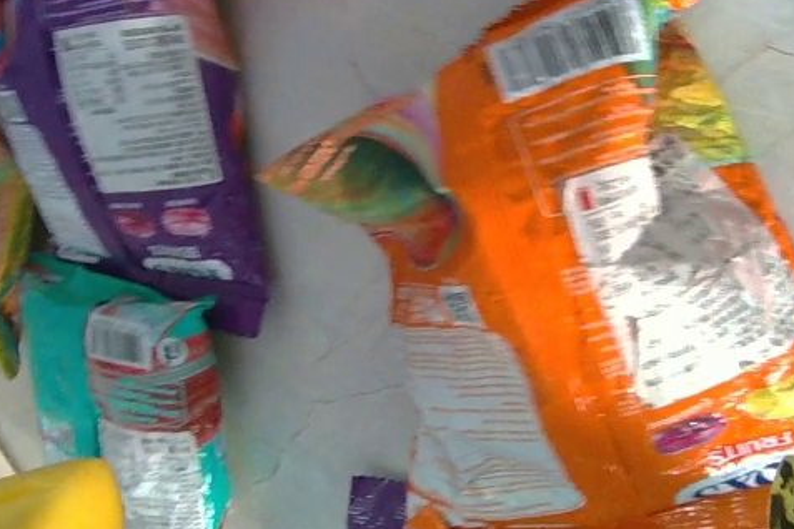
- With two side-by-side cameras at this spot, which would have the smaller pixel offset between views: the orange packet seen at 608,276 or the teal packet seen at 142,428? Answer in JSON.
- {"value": "the teal packet"}
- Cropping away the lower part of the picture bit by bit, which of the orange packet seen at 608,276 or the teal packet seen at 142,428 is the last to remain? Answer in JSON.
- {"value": "the orange packet"}
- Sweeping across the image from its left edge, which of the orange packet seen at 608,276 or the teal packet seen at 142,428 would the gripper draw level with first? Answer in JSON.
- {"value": "the teal packet"}
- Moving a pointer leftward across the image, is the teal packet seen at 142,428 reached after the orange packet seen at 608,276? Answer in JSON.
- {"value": "yes"}
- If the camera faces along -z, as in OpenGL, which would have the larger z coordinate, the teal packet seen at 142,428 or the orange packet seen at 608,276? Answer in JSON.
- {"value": "the orange packet"}
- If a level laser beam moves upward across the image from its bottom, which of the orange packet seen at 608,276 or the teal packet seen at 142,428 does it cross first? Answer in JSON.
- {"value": "the teal packet"}
